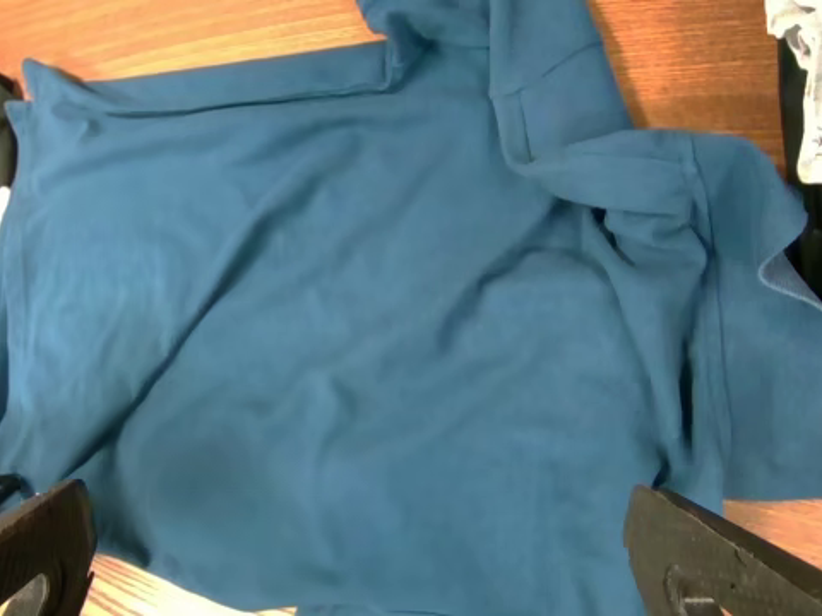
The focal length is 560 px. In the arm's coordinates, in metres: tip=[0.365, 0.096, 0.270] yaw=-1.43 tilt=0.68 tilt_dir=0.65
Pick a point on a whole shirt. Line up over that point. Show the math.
Whole shirt: pixel (343, 308)
Where the gripper would land: (534, 427)
Error right in the image ≈ -0.136 m
Error up in the image ≈ 0.084 m
Image right, in the arm's axes = (cos(yaw), sin(yaw)) = (cos(-1.43), sin(-1.43)) = (0.140, -0.990)
Image up, in the arm's axes = (-sin(yaw), cos(yaw)) = (0.990, 0.140)
Move = error right × image right + error up × image up = -0.136 × (0.140, -0.990) + 0.084 × (0.990, 0.140) = (0.064, 0.146) m
Goal = tip + move = (0.365, 0.096) + (0.064, 0.146) = (0.429, 0.242) m
Length of the move = √(0.064² + 0.146²) = 0.159 m
Lined up before the move (within 0.02 m)? 0.159 ≥ 0.02, so no
